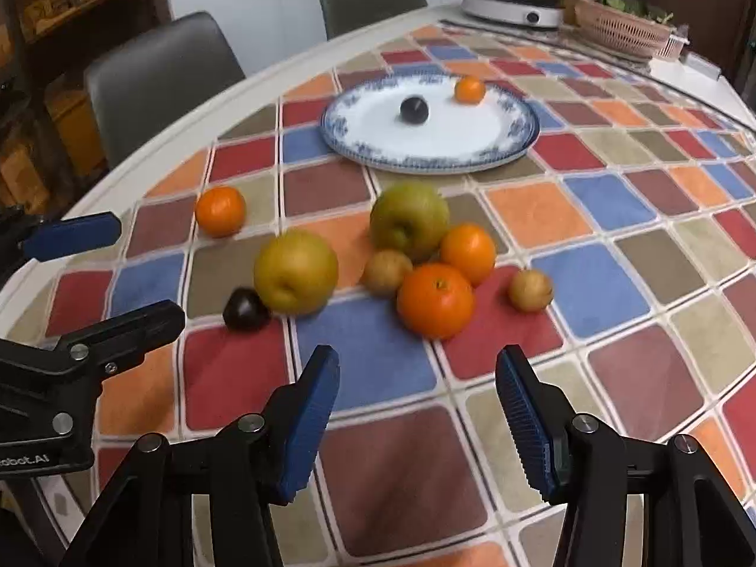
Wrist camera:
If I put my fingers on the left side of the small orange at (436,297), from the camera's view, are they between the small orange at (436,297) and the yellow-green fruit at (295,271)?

yes

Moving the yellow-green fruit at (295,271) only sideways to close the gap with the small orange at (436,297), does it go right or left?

right

